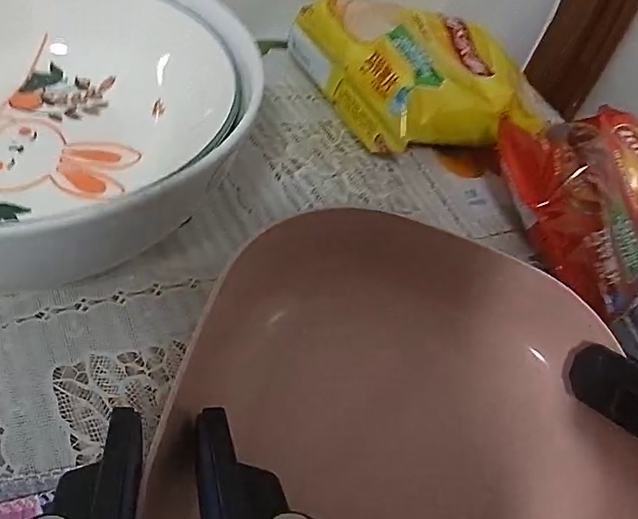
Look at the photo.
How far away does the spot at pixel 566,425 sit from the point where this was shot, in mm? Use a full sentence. The distance from the camera to the spot at pixel 566,425 is 157 mm.
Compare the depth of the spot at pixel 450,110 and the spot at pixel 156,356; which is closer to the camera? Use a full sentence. Comparing how far the spot at pixel 450,110 and the spot at pixel 156,356 are from the camera, the nearer is the spot at pixel 156,356.
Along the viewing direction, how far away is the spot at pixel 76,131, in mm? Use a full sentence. From the lens, the spot at pixel 76,131 is about 223 mm away.
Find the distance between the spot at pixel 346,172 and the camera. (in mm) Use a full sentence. In camera coordinates, the spot at pixel 346,172 has a depth of 285 mm.
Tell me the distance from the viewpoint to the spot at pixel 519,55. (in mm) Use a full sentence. The spot at pixel 519,55 has a depth from the camera of 535 mm.
